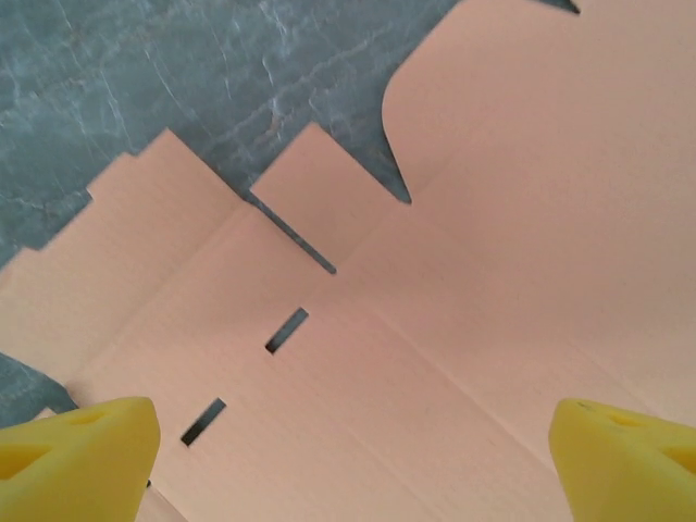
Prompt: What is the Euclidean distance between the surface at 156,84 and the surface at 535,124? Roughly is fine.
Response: approximately 158 mm

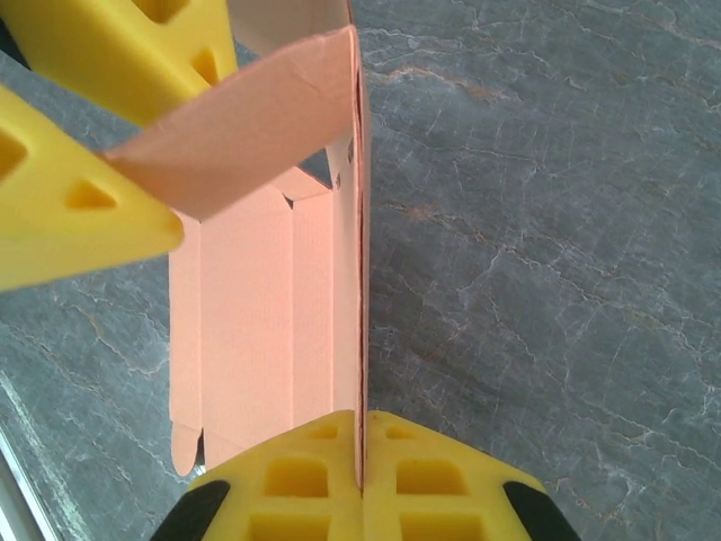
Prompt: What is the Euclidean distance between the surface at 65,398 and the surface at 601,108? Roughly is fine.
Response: approximately 455 mm

